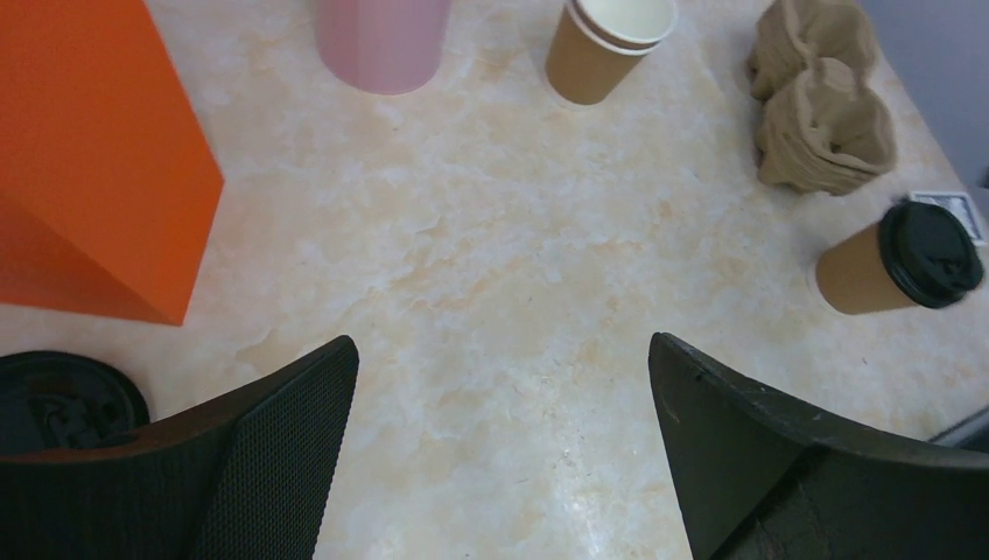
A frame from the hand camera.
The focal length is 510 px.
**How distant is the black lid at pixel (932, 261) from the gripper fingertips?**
I'd put it at 41.4 centimetres.

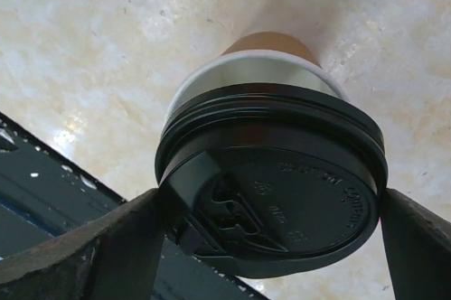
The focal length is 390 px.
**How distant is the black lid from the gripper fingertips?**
I'd put it at 2.7 centimetres.

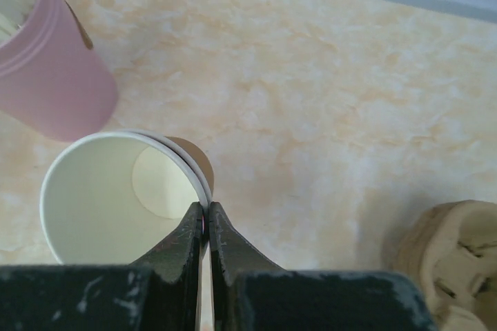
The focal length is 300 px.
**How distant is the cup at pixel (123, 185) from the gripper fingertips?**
I'd put it at 7.3 centimetres.

